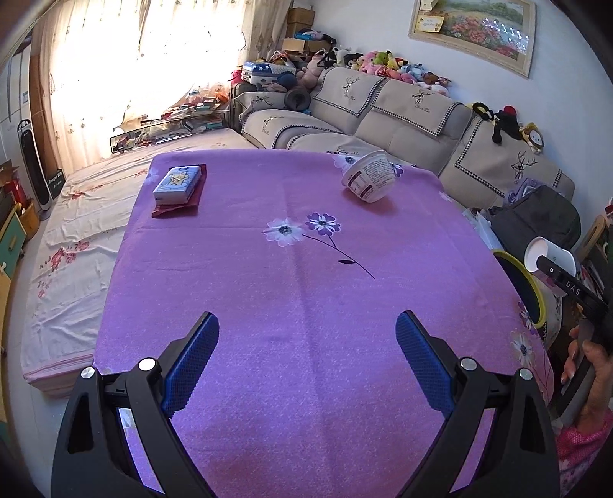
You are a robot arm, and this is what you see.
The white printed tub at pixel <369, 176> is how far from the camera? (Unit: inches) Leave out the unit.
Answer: 12.2
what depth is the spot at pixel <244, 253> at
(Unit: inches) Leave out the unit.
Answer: 10.1
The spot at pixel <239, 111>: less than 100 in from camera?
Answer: Yes.
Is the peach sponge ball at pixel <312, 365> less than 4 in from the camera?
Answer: No peach sponge ball in view.
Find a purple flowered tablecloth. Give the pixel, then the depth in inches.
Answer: <307, 287>, 9.4 in
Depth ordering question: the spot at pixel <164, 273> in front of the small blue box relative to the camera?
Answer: Yes.
